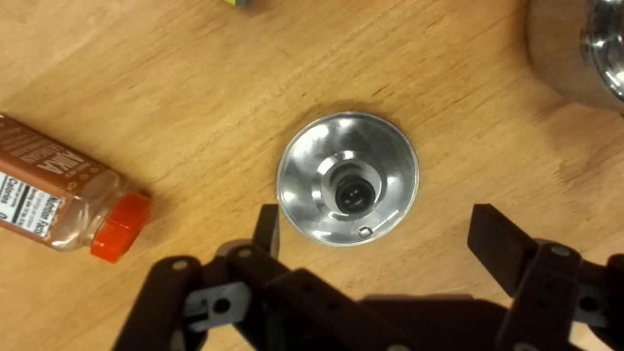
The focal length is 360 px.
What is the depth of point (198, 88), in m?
0.22
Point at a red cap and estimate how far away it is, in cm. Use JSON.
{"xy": [124, 223], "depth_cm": 20.4}
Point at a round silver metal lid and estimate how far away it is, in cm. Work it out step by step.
Pixel: (347, 172)
Edge pixels: (317, 240), (378, 117)
Size in the image = √((378 − 317)² + (240 − 117)²) = 137 px
True size ≈ 9.3 cm
Depth = focal length × true size / size in the image = 360 × 9.3 / 137 = 24.4 cm
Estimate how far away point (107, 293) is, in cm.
26.4
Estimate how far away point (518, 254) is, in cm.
12.7
